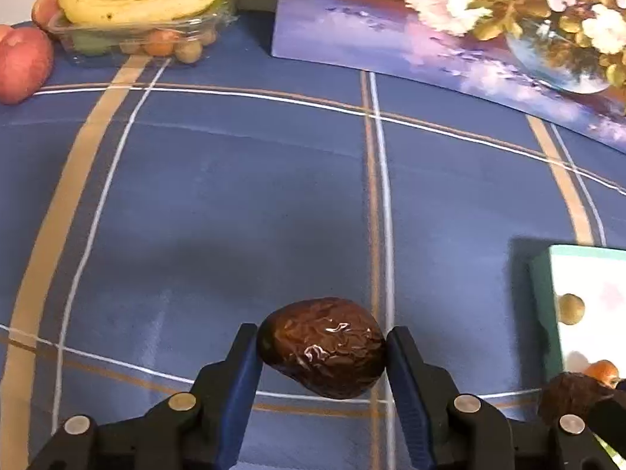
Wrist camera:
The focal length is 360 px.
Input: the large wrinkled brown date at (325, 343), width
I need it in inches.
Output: around 1.6 inches
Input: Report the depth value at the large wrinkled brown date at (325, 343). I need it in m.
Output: around 0.102 metres
